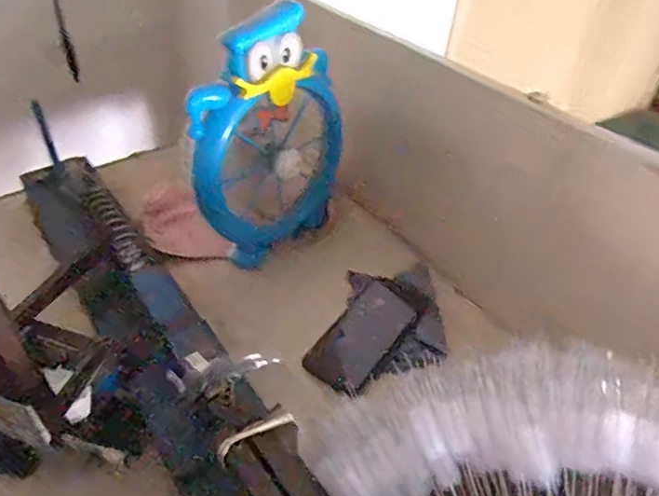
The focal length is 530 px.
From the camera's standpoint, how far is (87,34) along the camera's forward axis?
100.8 cm

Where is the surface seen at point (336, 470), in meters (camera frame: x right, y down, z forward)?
(0.006, 0.191, 0.457)

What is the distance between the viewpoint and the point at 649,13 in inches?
86.43

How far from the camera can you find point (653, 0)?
215.0 cm

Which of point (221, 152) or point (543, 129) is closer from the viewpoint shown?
point (221, 152)

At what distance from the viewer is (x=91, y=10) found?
0.972m

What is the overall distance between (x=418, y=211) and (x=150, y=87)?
806 millimetres

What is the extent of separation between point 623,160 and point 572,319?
219 mm

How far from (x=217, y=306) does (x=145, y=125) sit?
78.4 cm

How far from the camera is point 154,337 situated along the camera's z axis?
49.7 cm

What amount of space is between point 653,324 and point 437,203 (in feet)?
1.031

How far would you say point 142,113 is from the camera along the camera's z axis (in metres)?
1.286

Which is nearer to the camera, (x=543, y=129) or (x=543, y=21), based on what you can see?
(x=543, y=129)

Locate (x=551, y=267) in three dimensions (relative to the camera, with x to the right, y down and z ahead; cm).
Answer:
(30.5, 2.6, 73.0)

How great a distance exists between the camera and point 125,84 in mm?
1193

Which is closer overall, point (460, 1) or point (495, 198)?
point (495, 198)

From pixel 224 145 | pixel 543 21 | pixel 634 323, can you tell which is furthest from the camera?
pixel 543 21

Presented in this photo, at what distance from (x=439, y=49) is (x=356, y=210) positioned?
107.2cm

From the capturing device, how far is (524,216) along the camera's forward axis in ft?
2.409

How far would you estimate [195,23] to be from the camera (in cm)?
121.9

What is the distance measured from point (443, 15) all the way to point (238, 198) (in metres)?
1.181

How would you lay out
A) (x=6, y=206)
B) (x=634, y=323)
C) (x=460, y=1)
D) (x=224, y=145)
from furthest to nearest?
(x=460, y=1), (x=6, y=206), (x=634, y=323), (x=224, y=145)

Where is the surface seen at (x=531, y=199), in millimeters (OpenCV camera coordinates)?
(280, -68, 732)
